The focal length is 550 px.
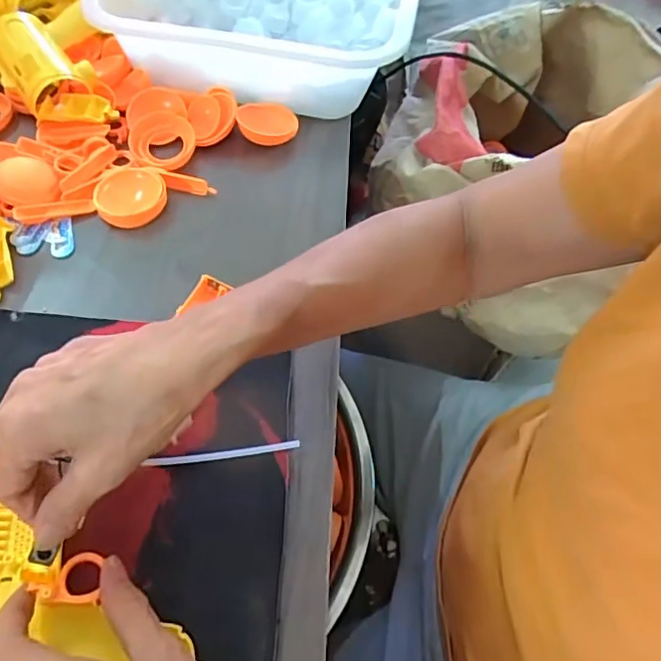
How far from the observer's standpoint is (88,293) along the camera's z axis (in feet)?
1.28

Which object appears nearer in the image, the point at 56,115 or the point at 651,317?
the point at 651,317

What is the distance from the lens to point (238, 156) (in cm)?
49.4

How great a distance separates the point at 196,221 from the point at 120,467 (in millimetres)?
269

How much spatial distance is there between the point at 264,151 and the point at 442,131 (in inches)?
7.49

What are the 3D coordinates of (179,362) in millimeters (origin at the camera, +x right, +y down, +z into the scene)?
(-65, 13, 232)

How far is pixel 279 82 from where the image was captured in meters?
0.47

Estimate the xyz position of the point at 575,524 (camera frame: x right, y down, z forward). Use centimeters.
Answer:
(11.2, 8.9, 27.7)

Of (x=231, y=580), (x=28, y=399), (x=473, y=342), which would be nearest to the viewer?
(x=28, y=399)

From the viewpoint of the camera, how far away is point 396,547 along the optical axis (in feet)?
1.75

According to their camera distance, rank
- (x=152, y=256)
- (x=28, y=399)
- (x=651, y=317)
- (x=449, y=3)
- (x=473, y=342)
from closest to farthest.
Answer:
(x=28, y=399)
(x=651, y=317)
(x=152, y=256)
(x=473, y=342)
(x=449, y=3)

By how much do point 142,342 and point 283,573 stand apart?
0.16 metres

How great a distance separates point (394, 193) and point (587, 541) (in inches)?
15.43

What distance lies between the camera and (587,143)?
0.907 ft

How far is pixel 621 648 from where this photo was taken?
0.24 m

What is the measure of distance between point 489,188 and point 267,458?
8.34 inches

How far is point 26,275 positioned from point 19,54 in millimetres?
228

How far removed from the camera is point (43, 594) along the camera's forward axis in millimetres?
266

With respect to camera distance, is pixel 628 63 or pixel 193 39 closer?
pixel 193 39

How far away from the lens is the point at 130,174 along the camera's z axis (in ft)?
1.46

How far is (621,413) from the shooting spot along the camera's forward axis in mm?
256

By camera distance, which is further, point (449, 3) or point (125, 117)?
point (449, 3)

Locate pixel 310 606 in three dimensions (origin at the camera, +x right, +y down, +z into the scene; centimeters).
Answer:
(-1.2, 14.9, 31.4)
